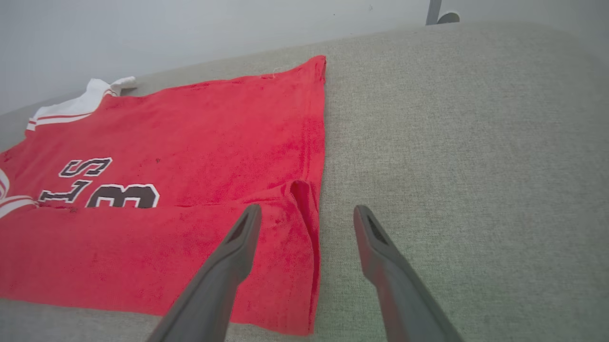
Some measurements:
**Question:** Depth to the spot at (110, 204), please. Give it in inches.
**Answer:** approximately 8.4 in

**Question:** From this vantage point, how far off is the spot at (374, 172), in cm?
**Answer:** approximately 18.5 cm

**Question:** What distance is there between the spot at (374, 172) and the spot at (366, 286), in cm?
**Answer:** approximately 8.2 cm

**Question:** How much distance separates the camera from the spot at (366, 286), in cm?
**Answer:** approximately 14.8 cm

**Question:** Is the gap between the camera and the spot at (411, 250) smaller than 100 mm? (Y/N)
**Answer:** N

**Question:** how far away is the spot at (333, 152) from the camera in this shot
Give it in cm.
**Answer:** approximately 20.1 cm

